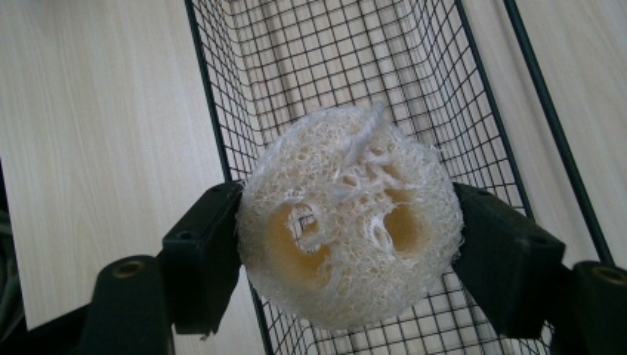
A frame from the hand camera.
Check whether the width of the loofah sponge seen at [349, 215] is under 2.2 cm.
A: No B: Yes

A: No

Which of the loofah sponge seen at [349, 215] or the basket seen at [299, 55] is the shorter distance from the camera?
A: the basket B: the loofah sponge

B: the loofah sponge

